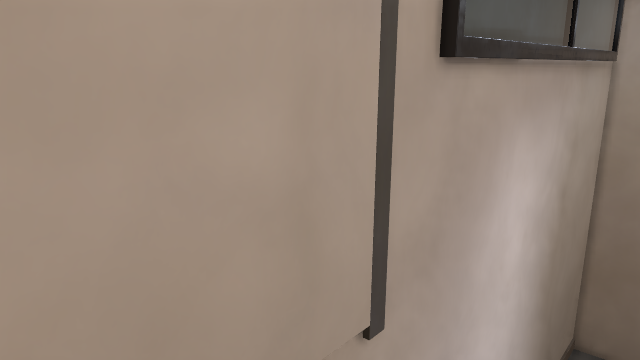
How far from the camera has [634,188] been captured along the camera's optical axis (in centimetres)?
230.4

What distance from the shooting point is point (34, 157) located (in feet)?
1.213

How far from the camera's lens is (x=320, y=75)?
612mm

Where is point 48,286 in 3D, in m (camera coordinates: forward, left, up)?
(0.393, 0.216, -0.085)

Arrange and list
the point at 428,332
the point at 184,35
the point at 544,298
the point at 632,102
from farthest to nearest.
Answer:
the point at 632,102 > the point at 544,298 > the point at 428,332 > the point at 184,35

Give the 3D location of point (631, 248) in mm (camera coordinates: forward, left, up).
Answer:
(2356, -1488, -327)

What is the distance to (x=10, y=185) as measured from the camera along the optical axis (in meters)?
0.360

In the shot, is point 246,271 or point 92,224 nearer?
point 92,224

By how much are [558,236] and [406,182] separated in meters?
1.332

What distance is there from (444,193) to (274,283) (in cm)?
55.8

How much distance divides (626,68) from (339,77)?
2.136 meters

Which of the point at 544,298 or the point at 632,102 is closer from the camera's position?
the point at 544,298

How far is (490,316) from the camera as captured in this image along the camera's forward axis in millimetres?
1435

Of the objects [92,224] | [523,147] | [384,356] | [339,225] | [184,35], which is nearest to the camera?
[92,224]

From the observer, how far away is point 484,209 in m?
1.256

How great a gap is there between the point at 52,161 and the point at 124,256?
0.352 ft

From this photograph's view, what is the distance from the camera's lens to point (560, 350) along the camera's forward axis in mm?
2382

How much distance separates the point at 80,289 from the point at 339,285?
1.268ft

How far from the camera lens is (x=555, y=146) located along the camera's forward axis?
1.708 metres

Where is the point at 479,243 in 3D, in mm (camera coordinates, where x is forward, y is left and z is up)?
(1267, -410, -163)

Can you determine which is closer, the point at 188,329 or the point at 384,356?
the point at 188,329

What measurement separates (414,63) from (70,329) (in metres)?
0.675

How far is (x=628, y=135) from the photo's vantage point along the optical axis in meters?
2.281
